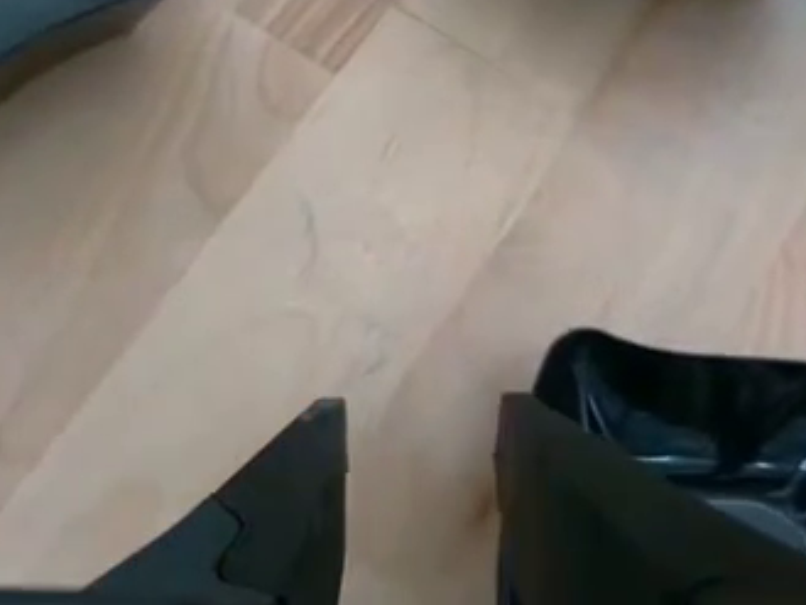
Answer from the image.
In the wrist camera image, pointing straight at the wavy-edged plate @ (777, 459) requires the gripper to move down.
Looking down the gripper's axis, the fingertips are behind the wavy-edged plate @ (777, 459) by 0.6 inches.
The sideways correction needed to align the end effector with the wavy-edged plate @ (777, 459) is 2.4 inches to the right.
